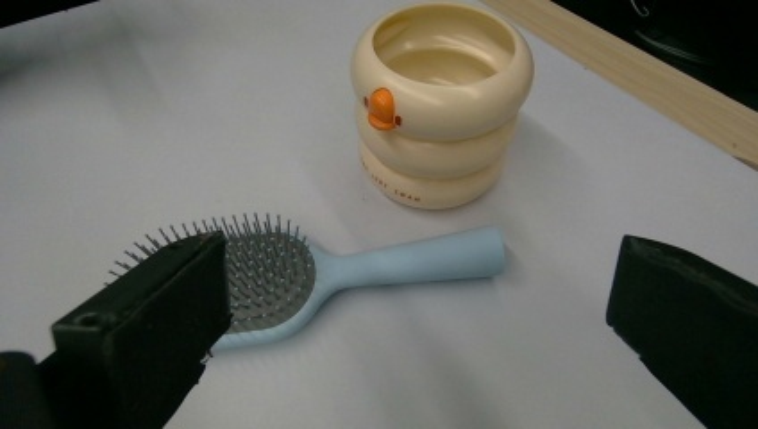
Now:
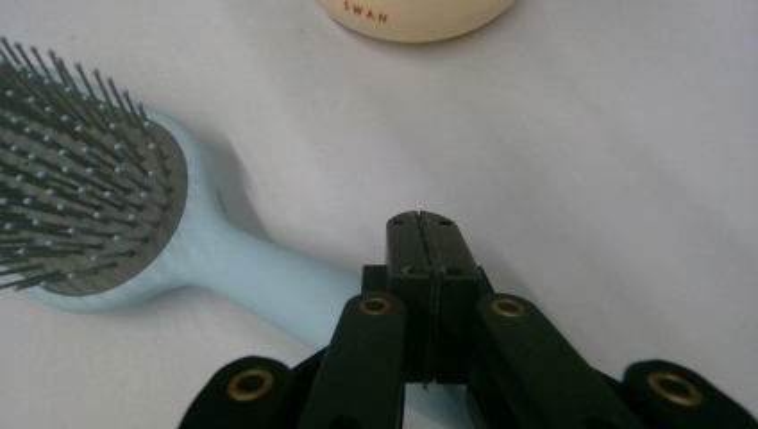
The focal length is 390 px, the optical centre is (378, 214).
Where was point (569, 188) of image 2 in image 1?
[529, 296]
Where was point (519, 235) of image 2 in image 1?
[502, 324]
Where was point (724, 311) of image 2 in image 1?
[623, 368]
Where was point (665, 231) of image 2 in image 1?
[587, 321]
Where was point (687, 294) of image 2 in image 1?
[601, 358]
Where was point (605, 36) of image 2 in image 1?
[544, 204]
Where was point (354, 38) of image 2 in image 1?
[396, 204]
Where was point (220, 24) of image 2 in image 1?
[313, 193]
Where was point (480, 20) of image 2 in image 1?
[471, 198]
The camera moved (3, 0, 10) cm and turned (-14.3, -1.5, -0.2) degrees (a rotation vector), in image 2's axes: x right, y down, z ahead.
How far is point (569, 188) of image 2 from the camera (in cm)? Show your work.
Match in image 1: (529, 296)
Lens distortion: small
Corrected for the turn = (529, 296) rotated by (14.3, 1.5, 0.2) degrees = (537, 198)
Parallax in x = 537 - 569 = -32 px
Pixels from centre = 537 - 378 = 159 px
Depth = (focal length · move right - pixels from centre · move ahead) / parallax = (390 · 3 - 159 · 10) / (-32) = (1170 - 1590) / (-32) = -420 / (-32) = 13.1 cm
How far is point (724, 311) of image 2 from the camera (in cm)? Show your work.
Match in image 1: (623, 368)
Lens distortion: small
Corrected for the turn = (623, 368) rotated by (14.3, 1.5, 0.2) degrees = (621, 266)
Parallax in x = 621 - 724 = -103 px
Pixels from centre = 621 - 378 = 243 px
Depth = (focal length · move right - pixels from centre · move ahead) / parallax = (390 · 3 - 243 · 10) / (-103) = (1170 - 2430) / (-103) = -1260 / (-103) = 12.2 cm
